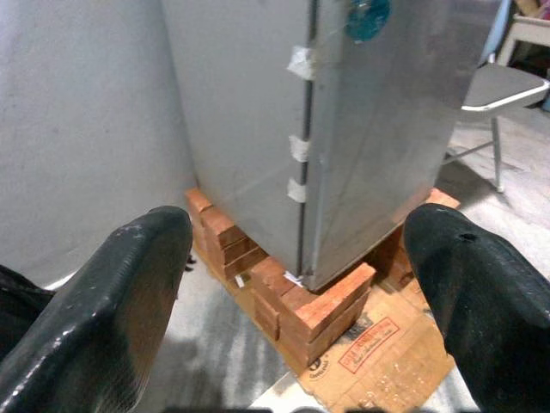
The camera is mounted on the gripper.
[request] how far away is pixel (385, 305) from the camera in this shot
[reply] 900 mm
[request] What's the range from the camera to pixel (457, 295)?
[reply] 76 mm
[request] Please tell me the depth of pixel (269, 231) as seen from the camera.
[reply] 683 mm
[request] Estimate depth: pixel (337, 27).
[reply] 362 mm
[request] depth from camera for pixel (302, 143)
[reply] 469 mm
